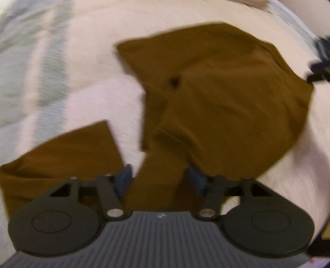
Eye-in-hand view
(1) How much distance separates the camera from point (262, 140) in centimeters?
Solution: 18.8 cm
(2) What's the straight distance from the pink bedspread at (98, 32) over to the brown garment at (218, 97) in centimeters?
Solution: 28.6 cm
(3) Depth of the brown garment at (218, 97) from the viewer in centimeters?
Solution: 19.3 cm
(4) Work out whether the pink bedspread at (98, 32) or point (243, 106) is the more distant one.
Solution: The pink bedspread at (98, 32)
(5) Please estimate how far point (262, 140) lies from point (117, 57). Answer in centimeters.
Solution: 26.6 cm
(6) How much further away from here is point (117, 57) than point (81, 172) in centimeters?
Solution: 8.5 cm
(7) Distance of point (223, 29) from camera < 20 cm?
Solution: No
